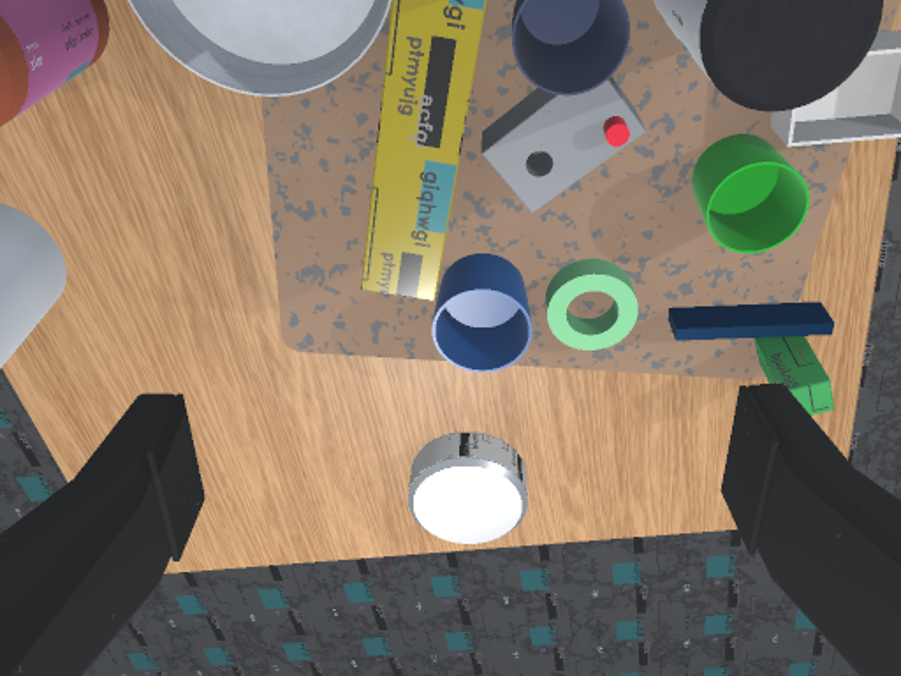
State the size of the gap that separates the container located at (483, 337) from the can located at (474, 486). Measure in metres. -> 0.085
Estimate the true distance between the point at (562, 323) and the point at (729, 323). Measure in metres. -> 0.101
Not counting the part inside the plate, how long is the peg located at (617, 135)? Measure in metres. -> 0.012
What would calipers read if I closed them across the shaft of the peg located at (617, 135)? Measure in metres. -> 0.012
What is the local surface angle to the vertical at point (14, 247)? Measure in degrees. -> 1
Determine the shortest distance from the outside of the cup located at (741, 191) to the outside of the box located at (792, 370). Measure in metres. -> 0.086
